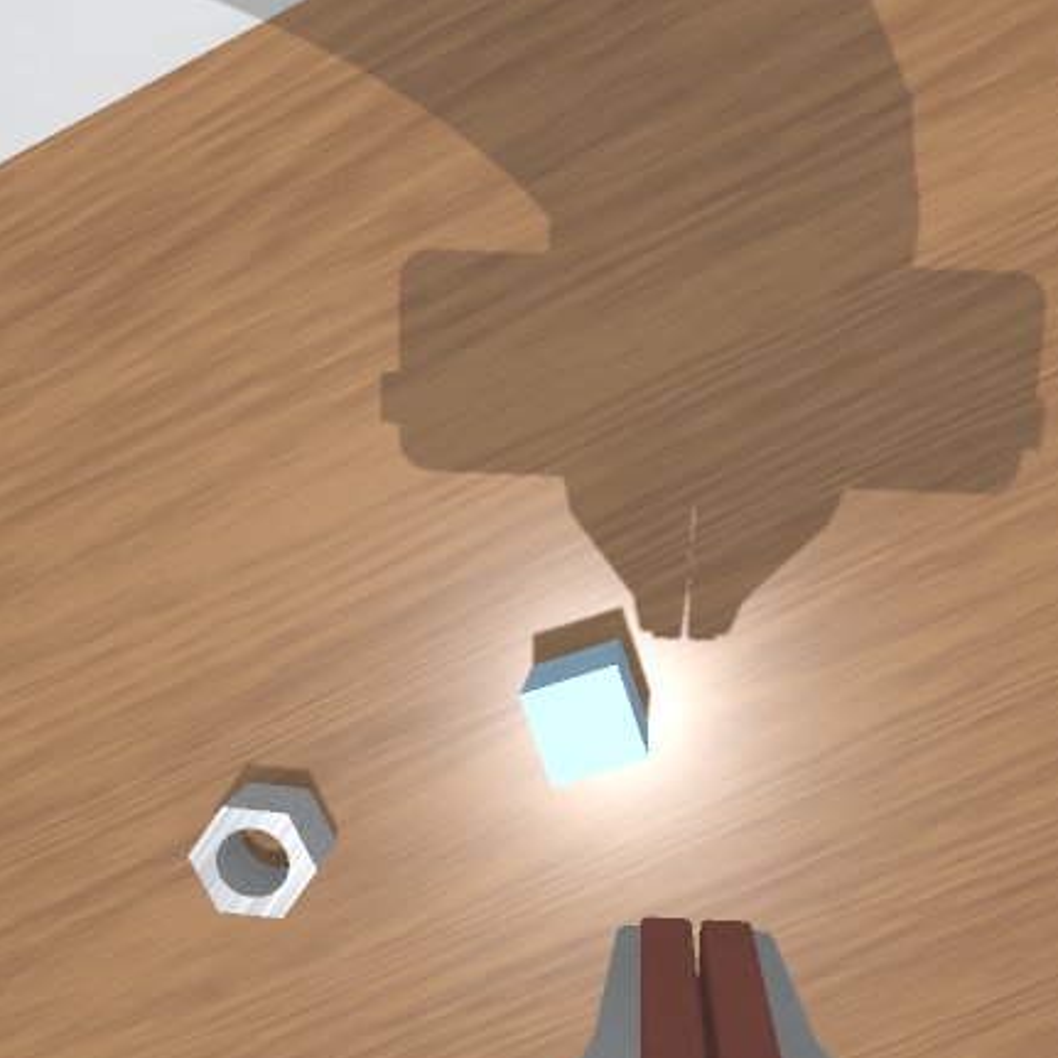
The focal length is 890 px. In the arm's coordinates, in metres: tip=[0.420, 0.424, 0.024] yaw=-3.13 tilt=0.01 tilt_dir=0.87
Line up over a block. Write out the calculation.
Block: at (585, 713)
Spot straight below the gripper: (670, 732)
Error right in the image ≈ -0.019 m
Error up in the image ≈ 0.012 m
Image right, in the arm's axes = (cos(yaw), sin(yaw)) = (cos(-3.13), sin(-3.13)) = (-1.000, -0.012)
Image up, in the arm's axes = (-sin(yaw), cos(yaw)) = (0.012, -1.000)
Move = error right × image right + error up × image up = -0.019 × (-1.000, -0.012) + 0.012 × (0.012, -1.000) = (0.019, -0.012) m
New position = tip + move = (0.420, 0.424) + (0.019, -0.012) = (0.439, 0.412) m
Length of the move = √(0.019² + (-0.012)²) = 0.022 m
Lined up before moving (within 0.02 m)? 0.022 ≥ 0.02, so no
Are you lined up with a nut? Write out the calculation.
Nut: at (249, 875)
Spot straight below the gripper: (670, 732)
Error right in the image ≈ -0.098 m
Error up in the image ≈ -0.037 m
Image right, in the arm's axes = (cos(yaw), sin(yaw)) = (cos(-3.13), sin(-3.13)) = (-1.000, -0.012)
Image up, in the arm's axes = (-sin(yaw), cos(yaw)) = (0.012, -1.000)
Move = error right × image right + error up × image up = -0.098 × (-1.000, -0.012) + (-0.037) × (0.012, -1.000) = (0.098, 0.038) m
New position = tip + move = (0.420, 0.424) + (0.098, 0.038) = (0.518, 0.462) m
Length of the move = √(0.098² + 0.038²) = 0.105 m
Lined up (within 0.02 m)? 0.105 ≥ 0.02, so no
